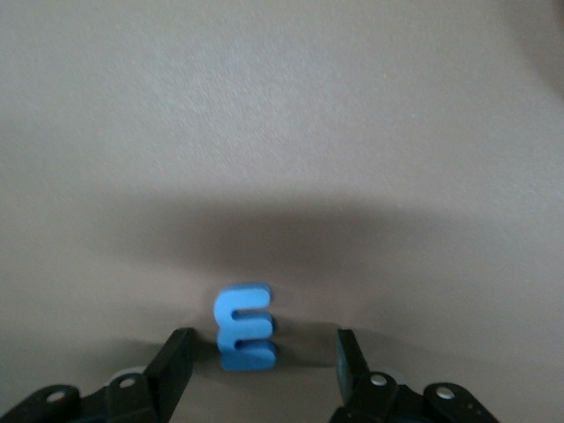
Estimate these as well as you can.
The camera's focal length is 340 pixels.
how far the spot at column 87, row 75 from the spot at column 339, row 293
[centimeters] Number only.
14.0

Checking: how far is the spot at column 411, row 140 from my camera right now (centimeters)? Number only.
14.3

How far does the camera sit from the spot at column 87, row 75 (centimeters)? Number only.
13.8

